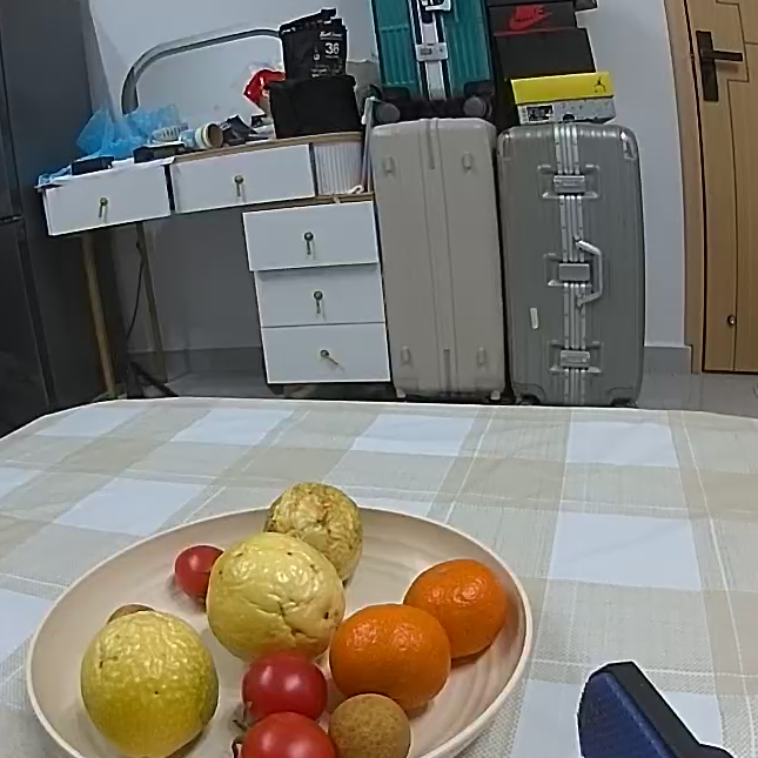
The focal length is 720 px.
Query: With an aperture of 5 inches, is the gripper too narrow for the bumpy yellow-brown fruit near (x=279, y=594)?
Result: nope
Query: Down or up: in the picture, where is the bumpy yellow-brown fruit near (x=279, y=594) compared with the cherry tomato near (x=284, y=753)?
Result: up
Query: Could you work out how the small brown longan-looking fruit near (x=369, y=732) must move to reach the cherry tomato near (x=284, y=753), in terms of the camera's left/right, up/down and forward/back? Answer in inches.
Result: left by 1.1 inches, down by 0.2 inches, back by 0.3 inches
